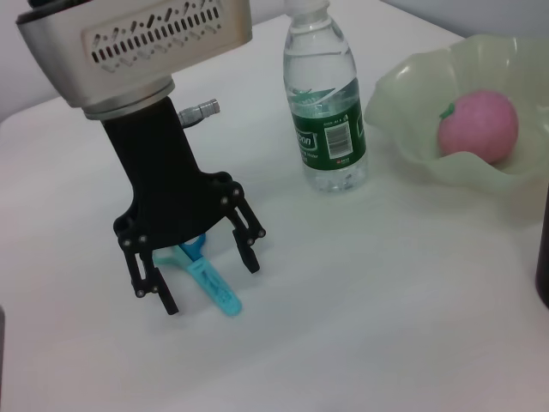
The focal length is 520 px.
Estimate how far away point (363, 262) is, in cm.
39.8
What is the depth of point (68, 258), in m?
0.481
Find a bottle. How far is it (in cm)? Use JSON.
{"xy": [325, 106], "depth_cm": 41.3}
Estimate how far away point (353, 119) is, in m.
0.427
